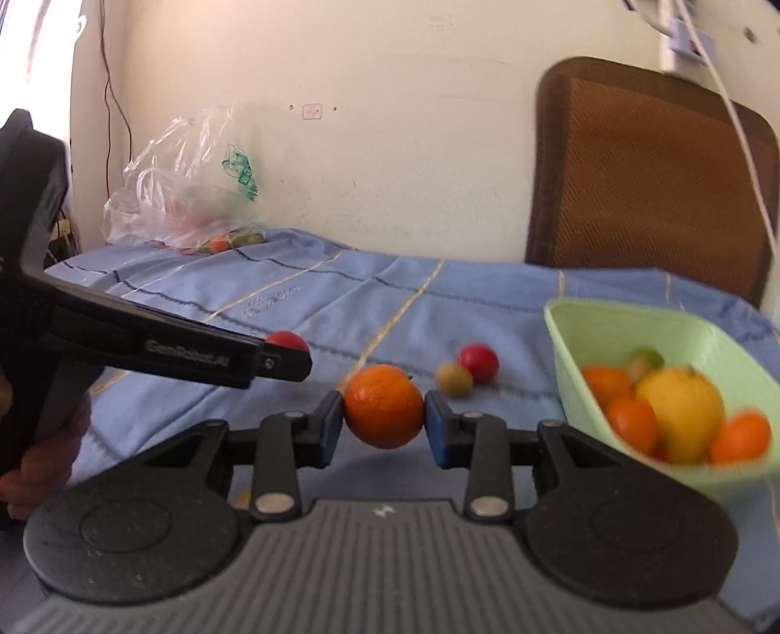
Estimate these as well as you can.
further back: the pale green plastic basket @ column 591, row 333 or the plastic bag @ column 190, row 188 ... the plastic bag
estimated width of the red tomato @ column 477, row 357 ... 28 millimeters
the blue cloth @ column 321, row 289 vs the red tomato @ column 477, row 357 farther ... the blue cloth
